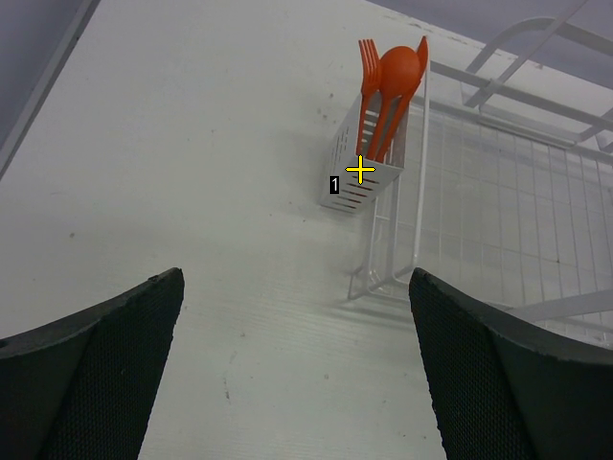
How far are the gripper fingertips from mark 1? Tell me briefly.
Mark 1 lies roughly 22.0 centimeters from the fingertips.

